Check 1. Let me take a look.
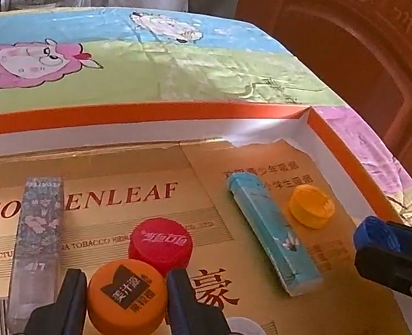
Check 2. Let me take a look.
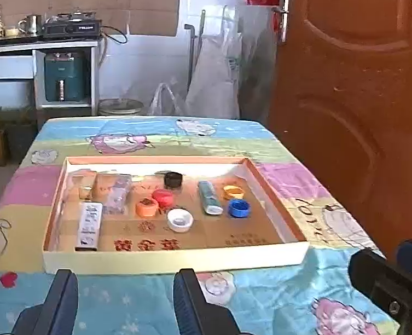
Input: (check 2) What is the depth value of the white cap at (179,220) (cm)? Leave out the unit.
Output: 42.0
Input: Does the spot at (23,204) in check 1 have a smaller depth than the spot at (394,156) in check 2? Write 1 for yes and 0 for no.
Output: 1
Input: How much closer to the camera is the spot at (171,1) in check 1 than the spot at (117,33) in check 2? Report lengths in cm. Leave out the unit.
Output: 82.6
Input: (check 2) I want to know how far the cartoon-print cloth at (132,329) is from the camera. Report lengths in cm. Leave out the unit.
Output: 27.5
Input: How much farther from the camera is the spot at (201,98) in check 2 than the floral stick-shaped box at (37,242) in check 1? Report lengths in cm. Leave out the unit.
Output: 160.5
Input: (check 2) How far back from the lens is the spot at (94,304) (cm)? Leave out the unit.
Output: 29.2
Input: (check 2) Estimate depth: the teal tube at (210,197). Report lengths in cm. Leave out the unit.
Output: 46.9
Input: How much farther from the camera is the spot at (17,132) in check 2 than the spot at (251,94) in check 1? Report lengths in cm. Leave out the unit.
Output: 143.9
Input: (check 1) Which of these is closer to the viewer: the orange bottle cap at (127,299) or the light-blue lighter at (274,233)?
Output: orange bottle cap
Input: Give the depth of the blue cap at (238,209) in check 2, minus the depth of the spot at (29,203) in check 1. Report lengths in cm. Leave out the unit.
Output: 33.5
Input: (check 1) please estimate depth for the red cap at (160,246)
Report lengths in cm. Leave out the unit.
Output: 15.0
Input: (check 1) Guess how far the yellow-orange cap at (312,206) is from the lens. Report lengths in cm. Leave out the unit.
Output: 20.8
